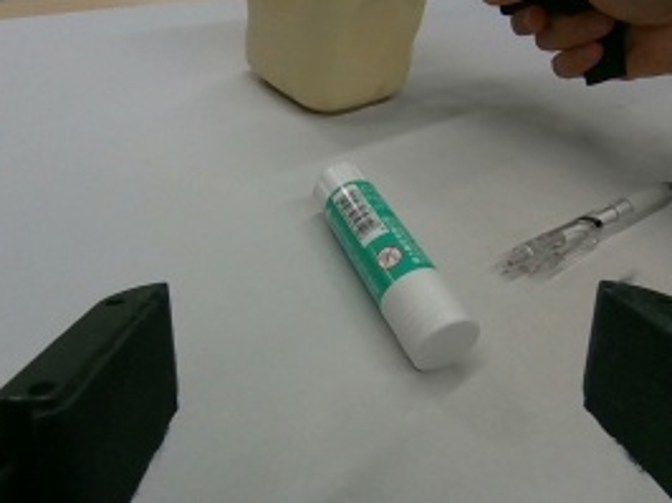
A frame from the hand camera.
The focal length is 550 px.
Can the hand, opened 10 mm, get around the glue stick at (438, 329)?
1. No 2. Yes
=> 1.
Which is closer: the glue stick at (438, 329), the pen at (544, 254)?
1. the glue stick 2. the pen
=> 1.
